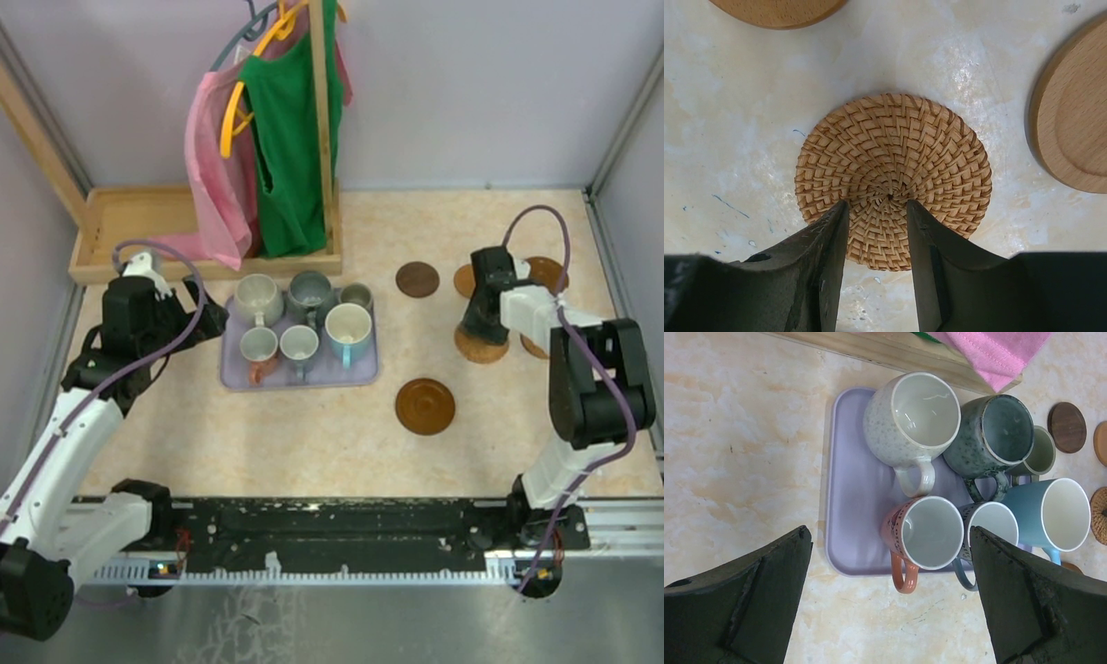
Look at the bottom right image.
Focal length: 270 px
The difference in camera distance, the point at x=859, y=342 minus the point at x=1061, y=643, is 9 inches.
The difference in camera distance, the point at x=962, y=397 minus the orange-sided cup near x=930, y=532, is 3 inches.
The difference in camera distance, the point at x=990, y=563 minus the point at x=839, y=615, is -7 inches.
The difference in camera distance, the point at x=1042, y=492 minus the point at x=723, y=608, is 9 inches.
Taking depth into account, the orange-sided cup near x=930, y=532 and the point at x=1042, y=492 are 5 inches apart.
